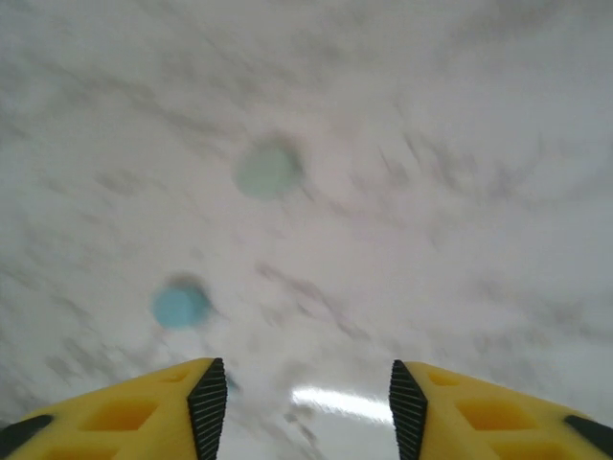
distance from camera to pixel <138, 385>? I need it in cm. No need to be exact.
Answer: 7 centimeters.
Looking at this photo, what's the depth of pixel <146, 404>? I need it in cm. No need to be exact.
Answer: 7 centimeters.
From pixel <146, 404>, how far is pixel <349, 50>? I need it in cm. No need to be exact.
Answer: 32 centimeters.
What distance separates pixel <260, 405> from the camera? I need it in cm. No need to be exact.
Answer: 37 centimeters.
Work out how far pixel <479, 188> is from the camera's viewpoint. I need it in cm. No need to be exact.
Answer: 28 centimeters.
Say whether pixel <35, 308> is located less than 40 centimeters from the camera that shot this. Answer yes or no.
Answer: No.
